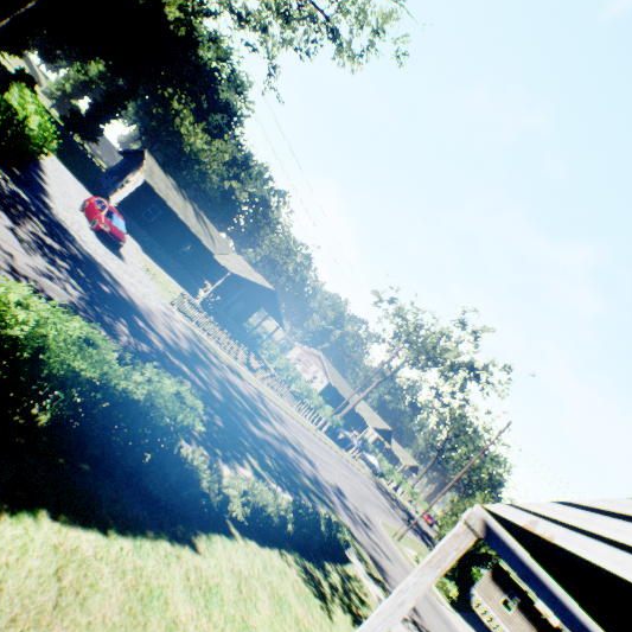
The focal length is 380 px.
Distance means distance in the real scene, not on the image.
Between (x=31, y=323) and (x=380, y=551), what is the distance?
68.8ft

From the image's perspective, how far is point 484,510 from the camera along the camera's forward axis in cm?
535

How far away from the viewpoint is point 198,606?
6.26m

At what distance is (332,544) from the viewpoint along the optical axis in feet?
43.8

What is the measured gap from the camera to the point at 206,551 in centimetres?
759

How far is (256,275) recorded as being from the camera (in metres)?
42.8

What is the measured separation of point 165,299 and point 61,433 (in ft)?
65.8

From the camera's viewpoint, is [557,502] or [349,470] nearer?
[557,502]

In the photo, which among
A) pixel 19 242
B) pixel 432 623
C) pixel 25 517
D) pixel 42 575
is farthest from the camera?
pixel 432 623

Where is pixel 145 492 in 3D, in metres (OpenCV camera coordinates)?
(-3.33, 3.44, 7.38)

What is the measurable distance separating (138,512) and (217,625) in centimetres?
227

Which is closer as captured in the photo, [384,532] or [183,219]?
[384,532]

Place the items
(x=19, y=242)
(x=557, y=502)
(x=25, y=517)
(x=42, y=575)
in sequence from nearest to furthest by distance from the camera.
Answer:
(x=557, y=502) → (x=42, y=575) → (x=25, y=517) → (x=19, y=242)

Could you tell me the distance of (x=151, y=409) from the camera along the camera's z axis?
655cm

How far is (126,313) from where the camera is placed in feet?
49.8

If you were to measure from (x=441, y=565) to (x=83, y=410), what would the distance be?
5710 mm

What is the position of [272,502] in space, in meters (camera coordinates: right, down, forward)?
(-1.16, 4.90, 10.03)

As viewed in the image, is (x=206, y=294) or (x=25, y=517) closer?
(x=25, y=517)

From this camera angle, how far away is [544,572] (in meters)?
4.98

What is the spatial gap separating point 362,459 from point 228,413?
154 feet

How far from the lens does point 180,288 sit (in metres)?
35.1

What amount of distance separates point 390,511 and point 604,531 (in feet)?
131

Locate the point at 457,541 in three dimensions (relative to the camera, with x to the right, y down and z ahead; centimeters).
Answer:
(191, 305, 519)
